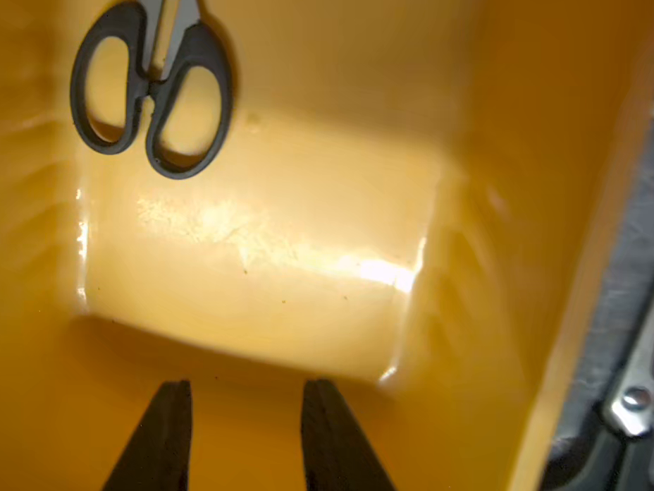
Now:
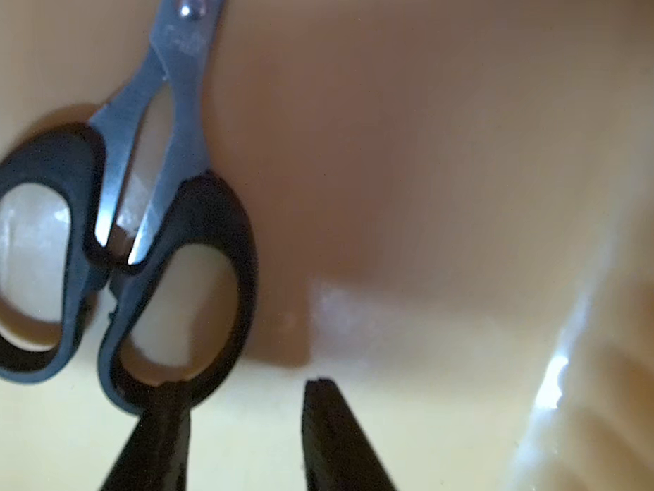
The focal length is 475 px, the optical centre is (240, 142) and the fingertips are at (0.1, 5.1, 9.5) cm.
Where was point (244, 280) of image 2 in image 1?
[224, 92]
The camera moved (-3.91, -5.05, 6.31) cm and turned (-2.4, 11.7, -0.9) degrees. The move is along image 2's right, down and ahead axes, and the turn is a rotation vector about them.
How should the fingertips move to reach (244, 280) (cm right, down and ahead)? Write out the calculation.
In image 1: (224, 92)
Lens distortion: small
Corrected for the turn = (224, 92) rotated by (2.4, -11.7, 0.9) degrees = (125, 69)
Parallax in y = 69 − 280 = -211 px
Pixels from centre = 69 − 142 = -73 px
Depth = (focal length × move down − pixels from centre × move ahead) ÷ parallax = (475 × (-5.05) − (-73) × 6.31) ÷ (-211) = (-2398.75 − (-460.63)) ÷ (-211) = -1938.12 ÷ (-211) = 9.2 cm
Right of the camera ≈ 0.1 cm
Down from the camera ≈ 2.5 cm
Offset = (right, down, depth) − fingertips = (0.1, 2.5, 9.2) − (0.1, 5.1, 9.5) = (0.0, -2.6, -0.3) cm
Would the fingertips close on that exact spot? no
